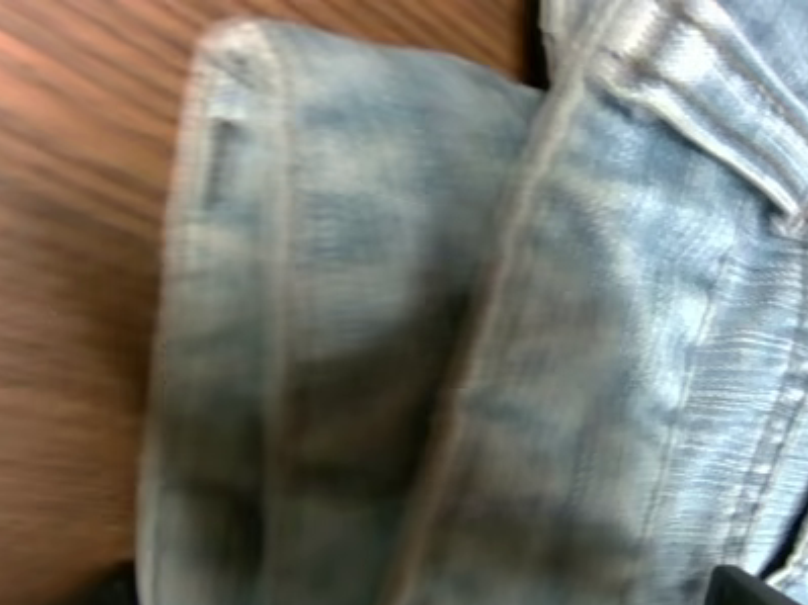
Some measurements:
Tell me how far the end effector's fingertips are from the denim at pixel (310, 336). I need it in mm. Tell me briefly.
Roughly 42 millimetres.
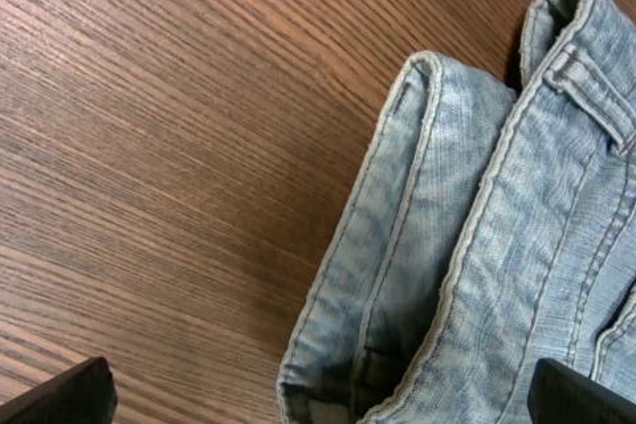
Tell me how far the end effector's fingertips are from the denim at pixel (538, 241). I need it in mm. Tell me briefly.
Roughly 89 millimetres.
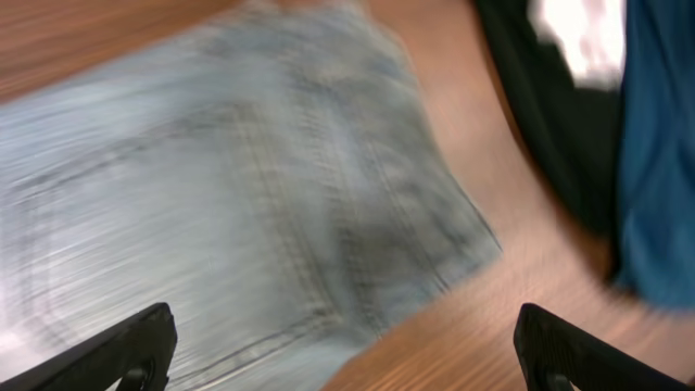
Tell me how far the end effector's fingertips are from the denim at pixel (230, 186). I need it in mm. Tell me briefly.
Roughly 158 millimetres.
